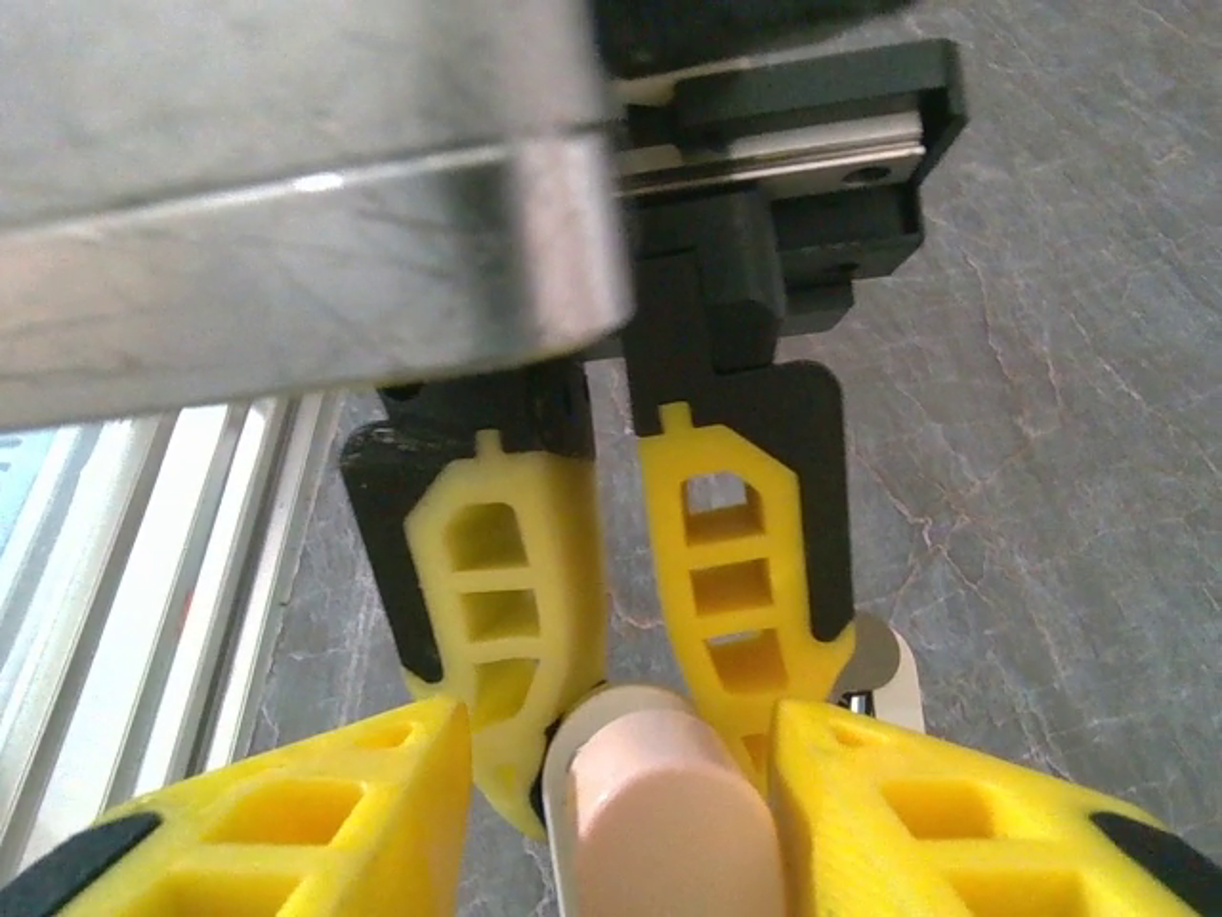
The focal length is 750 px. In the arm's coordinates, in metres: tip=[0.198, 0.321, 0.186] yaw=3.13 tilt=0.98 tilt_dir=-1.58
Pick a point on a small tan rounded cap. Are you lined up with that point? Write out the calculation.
Small tan rounded cap: pixel (676, 835)
Spot straight below the gripper: (621, 740)
Offset right in the picture ≈ 0.005 m
Offset up in the picture ≈ -0.013 m
Picture right, in the arm's axes = (cos(yaw), sin(yaw)) = (cos(3.13), sin(3.13)) = (-1.000, 0.012)
Picture up, in the arm's axes = (-sin(yaw), cos(yaw)) = (-0.012, -1.000)
Move = offset right × picture right + offset up × picture up = 0.005 × (-1.000, 0.012) + (-0.013) × (-0.012, -1.000) = (-0.005, 0.013) m
New position = tip + move = (0.198, 0.321) + (-0.005, 0.013) = (0.193, 0.334) m
Distance to move = √((-0.005)² + 0.013²) = 0.014 m
Lined up (within 0.02 m)? 0.014 < 0.02, so yes
